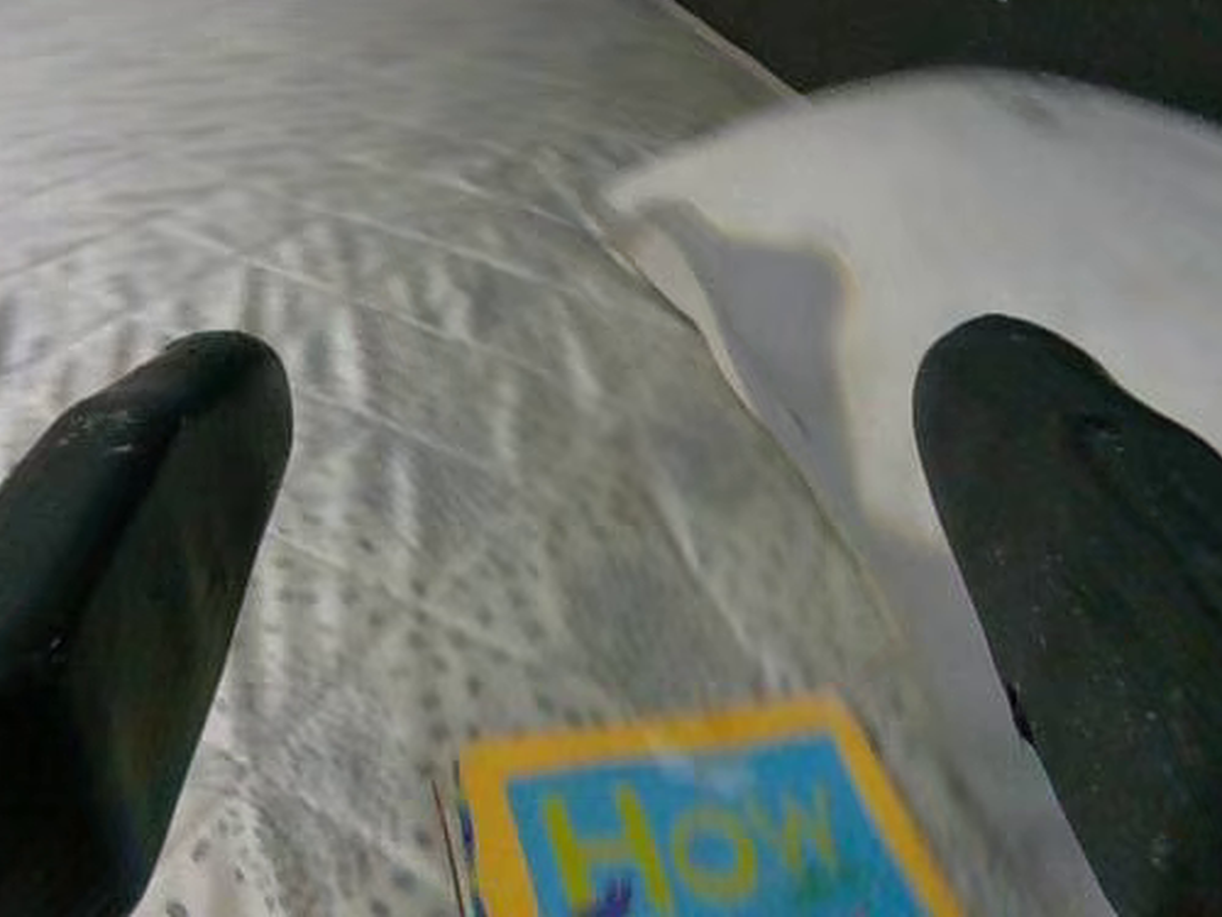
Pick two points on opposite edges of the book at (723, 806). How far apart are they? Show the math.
Physical size: about 16.8 cm
Edge pixels: (460, 806), (903, 806)
Apparent size = 903 - 460 = 443 px
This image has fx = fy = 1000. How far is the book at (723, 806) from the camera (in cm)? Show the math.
Distance from the camera = focal length * physical size / apparent size = 1000 * 16.8 / 443 = 37.9 cm
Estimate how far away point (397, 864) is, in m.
0.350
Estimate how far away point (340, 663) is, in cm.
41.7
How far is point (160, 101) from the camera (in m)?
0.910
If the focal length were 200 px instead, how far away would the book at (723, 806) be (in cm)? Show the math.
Distance from the camera = focal length * physical size / apparent size = 200 * 16.8 / 443 = 7.6 cm
